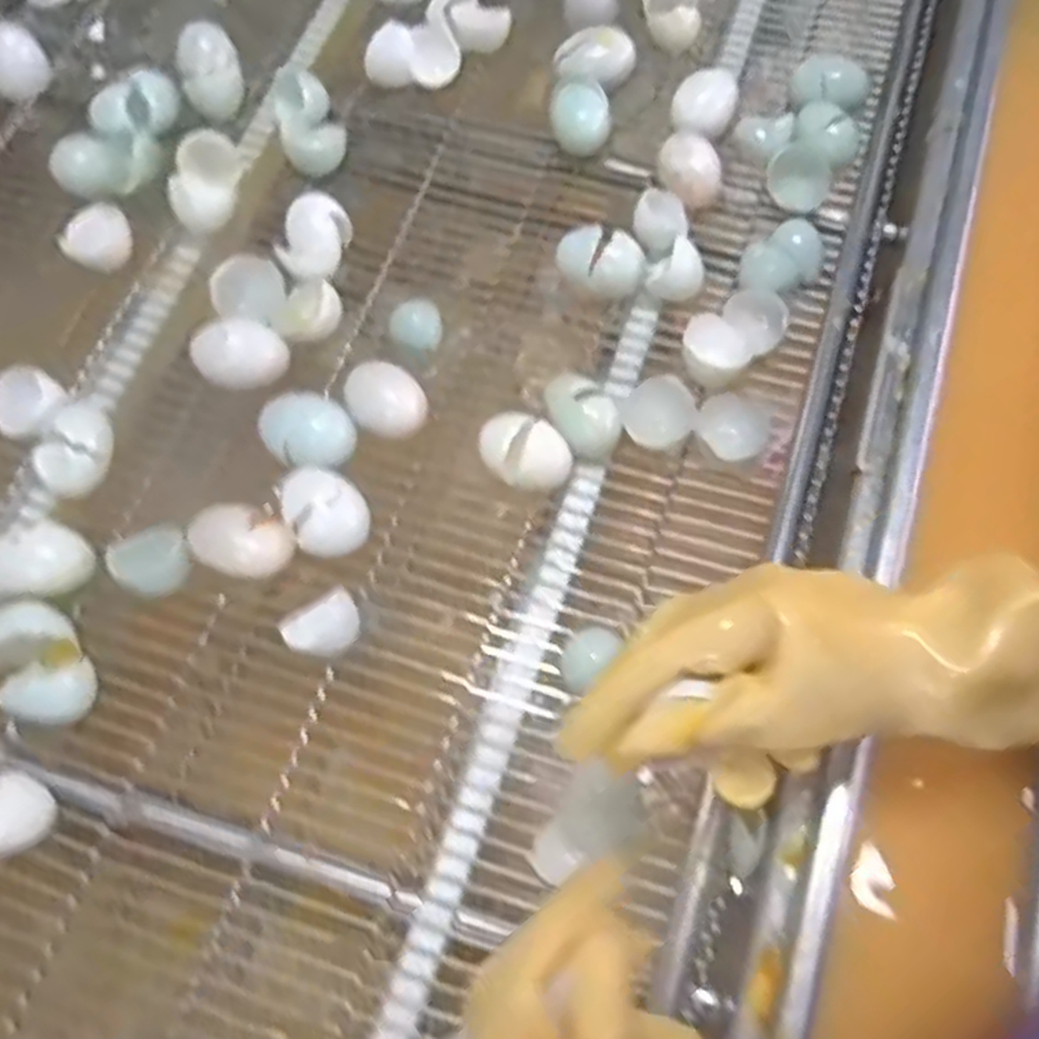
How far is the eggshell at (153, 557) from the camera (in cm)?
55.1
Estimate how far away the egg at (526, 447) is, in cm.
57.3
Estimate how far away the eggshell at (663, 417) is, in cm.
58.3
